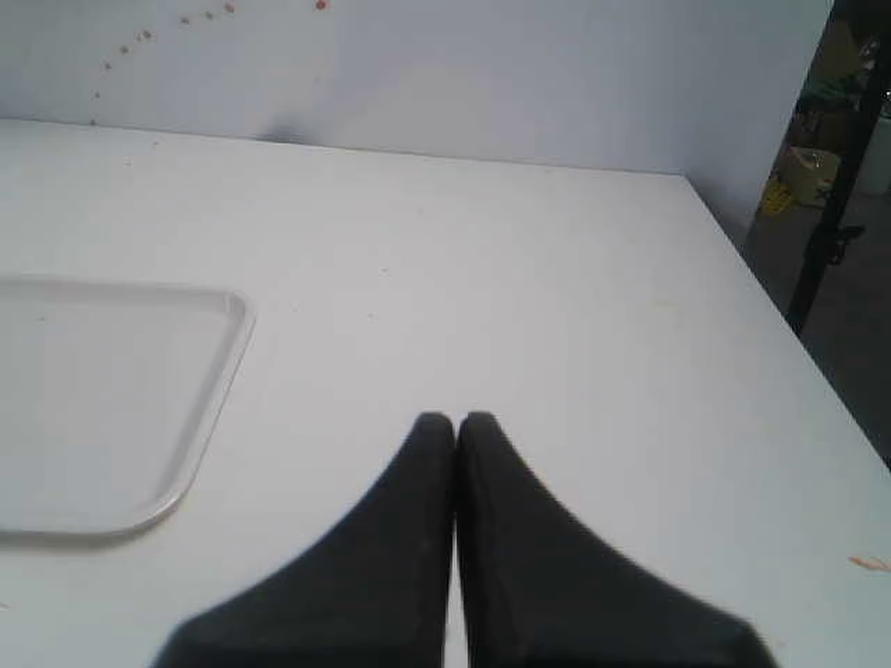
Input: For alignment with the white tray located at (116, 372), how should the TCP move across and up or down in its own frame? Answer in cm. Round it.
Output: 19 cm to the left and 10 cm down
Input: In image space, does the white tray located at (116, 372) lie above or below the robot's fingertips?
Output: above
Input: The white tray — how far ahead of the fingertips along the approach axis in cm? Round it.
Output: approximately 26 cm
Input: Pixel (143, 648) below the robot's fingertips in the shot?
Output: yes
